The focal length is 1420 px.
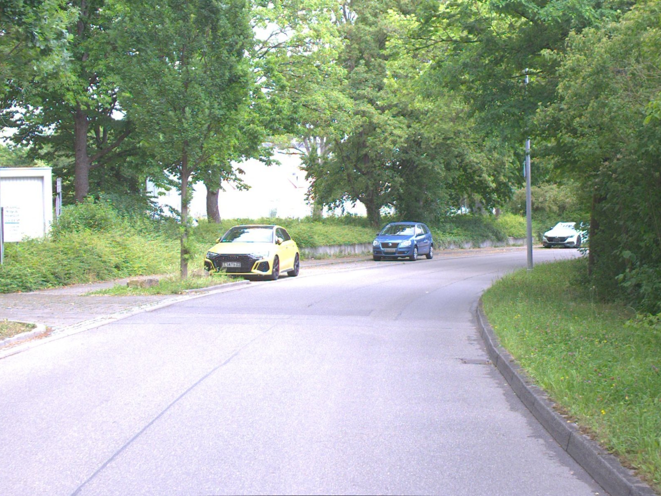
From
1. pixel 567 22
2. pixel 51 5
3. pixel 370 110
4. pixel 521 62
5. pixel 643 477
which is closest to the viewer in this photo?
pixel 643 477

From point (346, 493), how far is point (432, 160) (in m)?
53.9

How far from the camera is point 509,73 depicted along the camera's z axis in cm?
2510

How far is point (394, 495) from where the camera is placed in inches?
321

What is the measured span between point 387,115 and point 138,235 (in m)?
20.2

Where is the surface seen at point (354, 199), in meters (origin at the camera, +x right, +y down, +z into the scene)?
(1.22, -2.48, 73.11)

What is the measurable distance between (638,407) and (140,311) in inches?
602

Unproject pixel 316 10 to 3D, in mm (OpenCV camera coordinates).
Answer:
(-497, -8486, 50922)

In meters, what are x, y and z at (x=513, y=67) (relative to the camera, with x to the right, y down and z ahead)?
(3.25, -3.17, 25.16)

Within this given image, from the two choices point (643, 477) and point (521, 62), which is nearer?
point (643, 477)

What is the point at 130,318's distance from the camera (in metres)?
22.0

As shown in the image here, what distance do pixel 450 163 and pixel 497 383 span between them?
4757 centimetres

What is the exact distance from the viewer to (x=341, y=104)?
5161cm

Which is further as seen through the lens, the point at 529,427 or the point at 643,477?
the point at 529,427

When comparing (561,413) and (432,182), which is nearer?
(561,413)

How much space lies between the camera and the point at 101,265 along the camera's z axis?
34.2 m

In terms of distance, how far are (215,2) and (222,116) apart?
249 cm

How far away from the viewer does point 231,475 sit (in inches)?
349

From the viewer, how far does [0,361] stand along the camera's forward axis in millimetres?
15466

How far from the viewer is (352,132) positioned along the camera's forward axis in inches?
2194

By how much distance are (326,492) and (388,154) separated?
167 feet

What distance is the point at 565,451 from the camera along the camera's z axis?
385 inches

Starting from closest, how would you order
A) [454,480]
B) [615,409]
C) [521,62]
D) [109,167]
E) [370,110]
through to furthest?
[454,480] < [615,409] < [521,62] < [109,167] < [370,110]
